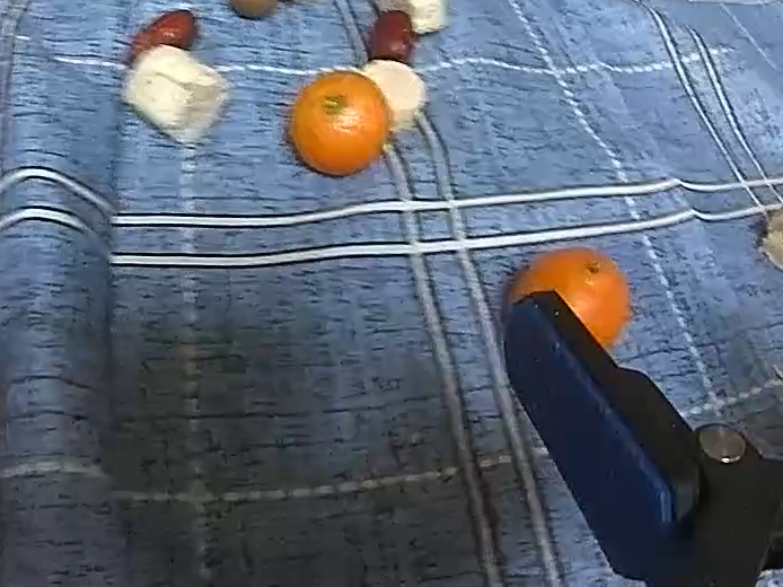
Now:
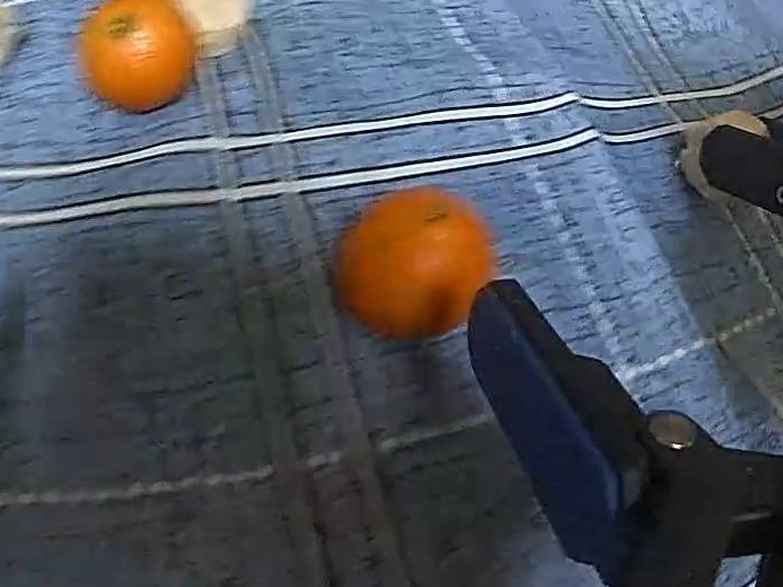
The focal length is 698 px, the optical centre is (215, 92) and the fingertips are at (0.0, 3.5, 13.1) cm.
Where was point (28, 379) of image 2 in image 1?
[254, 396]
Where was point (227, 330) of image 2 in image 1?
[418, 359]
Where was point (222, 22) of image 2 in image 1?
[403, 103]
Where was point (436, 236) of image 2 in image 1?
[592, 287]
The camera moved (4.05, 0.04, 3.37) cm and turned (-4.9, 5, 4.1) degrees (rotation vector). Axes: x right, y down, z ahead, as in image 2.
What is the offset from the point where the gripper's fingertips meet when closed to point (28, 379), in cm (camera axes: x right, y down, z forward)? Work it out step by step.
Match in image 1: (254, 396)
Lens distortion: too large to triangulate
Estimated depth ≈ 13.5 cm
Right of the camera ≈ -4.0 cm
Down from the camera ≈ 6.1 cm
Offset = (right, down, depth) − fingertips = (-4.0, 6.1, 13.5) − (0.0, 3.5, 13.1) = (-4.0, 2.6, 0.4) cm
Between the fingers? no
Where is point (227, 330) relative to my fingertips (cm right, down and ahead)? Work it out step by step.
Match in image 1: (418, 359)
Lens distortion: too large to triangulate
Estimated depth ≈ 14.5 cm
Right of the camera ≈ 0.2 cm
Down from the camera ≈ 5.1 cm
Offset = (right, down, depth) − fingertips = (0.2, 5.1, 14.5) − (0.0, 3.5, 13.1) = (0.2, 1.6, 1.4) cm
Between the fingers? no
